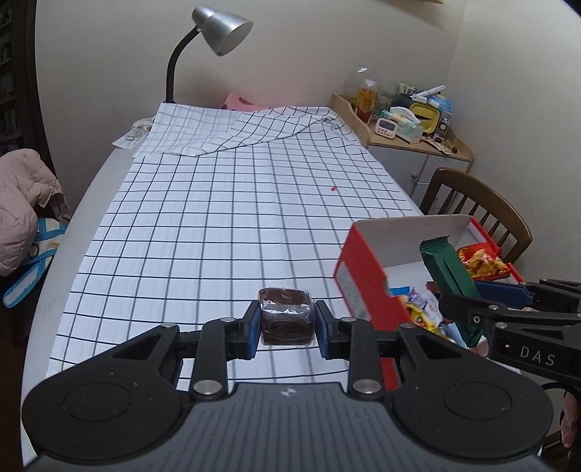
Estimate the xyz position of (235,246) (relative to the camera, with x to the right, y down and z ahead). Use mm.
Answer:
(-87, 8, 447)

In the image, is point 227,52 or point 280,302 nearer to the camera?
point 280,302

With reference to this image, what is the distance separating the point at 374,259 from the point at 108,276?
0.388m

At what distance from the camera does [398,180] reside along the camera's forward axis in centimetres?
97.5

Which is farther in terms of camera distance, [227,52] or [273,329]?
[227,52]

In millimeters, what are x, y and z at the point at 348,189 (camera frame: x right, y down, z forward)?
(144, -125, 631)

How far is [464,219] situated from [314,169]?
390mm

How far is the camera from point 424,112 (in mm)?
965

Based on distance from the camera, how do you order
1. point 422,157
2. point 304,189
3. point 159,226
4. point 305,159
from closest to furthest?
point 159,226 → point 304,189 → point 305,159 → point 422,157

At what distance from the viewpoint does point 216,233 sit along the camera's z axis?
46.3 centimetres

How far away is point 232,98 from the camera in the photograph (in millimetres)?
913

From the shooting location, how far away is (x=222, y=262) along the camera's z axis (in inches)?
16.52

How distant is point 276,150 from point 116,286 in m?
0.551

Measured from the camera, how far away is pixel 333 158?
743 mm

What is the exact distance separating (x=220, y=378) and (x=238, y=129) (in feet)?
2.744

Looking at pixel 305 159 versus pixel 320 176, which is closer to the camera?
pixel 320 176

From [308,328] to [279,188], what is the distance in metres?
0.481

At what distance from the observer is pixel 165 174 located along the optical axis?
574 millimetres

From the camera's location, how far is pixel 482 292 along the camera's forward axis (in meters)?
0.179

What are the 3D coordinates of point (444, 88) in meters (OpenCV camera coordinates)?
(0.754, -0.741, 0.992)

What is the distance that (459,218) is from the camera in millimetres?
428

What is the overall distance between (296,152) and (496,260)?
0.583m

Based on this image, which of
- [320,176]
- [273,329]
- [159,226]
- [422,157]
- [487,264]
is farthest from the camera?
[422,157]
